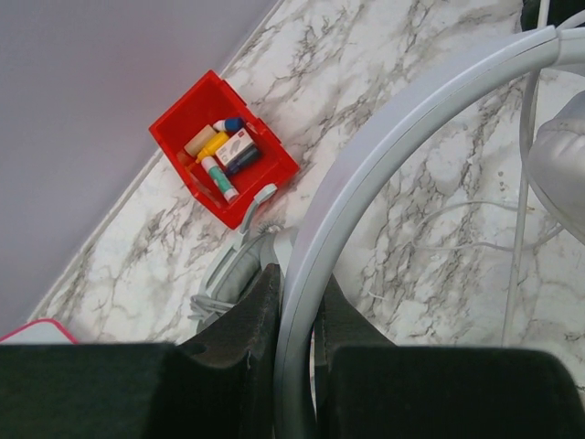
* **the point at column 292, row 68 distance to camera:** 59.2cm
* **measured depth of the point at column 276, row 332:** 10.0cm
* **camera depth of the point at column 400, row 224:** 46.4cm
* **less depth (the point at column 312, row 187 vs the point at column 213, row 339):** The point at column 213, row 339
